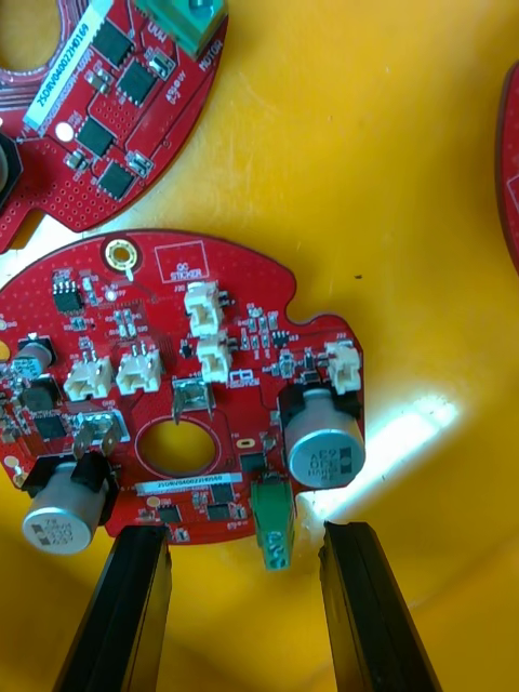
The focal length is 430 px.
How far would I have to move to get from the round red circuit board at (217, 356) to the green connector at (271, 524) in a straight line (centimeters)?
Straight line: 4.6 centimeters.
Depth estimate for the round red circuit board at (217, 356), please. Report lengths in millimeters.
85 millimeters from the camera.
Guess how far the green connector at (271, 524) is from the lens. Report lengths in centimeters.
That's 10.2 centimeters.
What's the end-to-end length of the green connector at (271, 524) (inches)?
That's around 0.9 inches.
